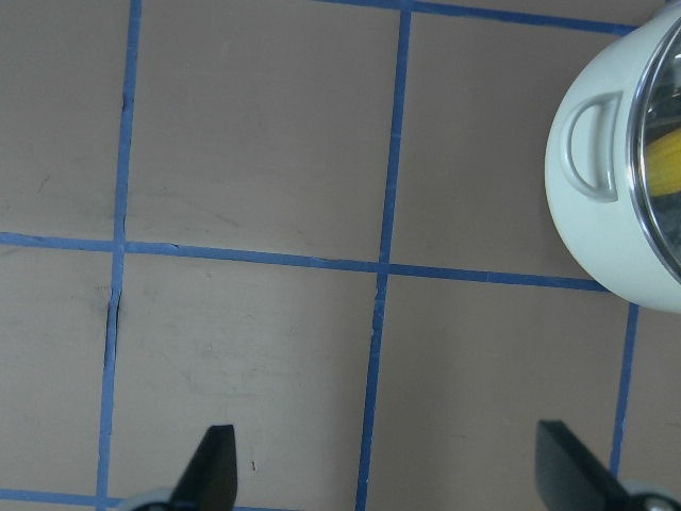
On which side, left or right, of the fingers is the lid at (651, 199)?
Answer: right
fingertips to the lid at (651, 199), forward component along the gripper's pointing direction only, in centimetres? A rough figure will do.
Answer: 17
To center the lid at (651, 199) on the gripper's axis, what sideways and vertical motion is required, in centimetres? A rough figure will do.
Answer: right: 19, then up: 8
